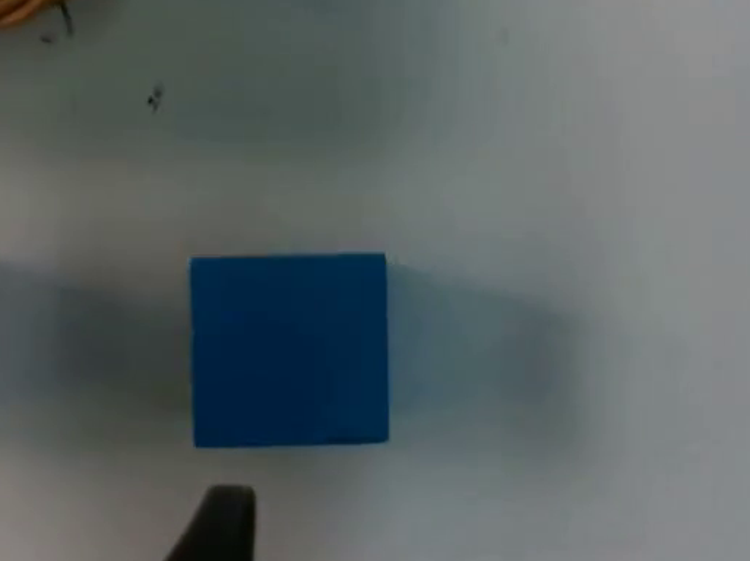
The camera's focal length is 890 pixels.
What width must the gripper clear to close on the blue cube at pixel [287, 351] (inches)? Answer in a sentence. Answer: To fit around the blue cube at pixel [287, 351], the fingers should spread 1.9 in.
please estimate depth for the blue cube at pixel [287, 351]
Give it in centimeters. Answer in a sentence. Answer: The estimated depth of the blue cube at pixel [287, 351] from the camera is 22.4 cm.
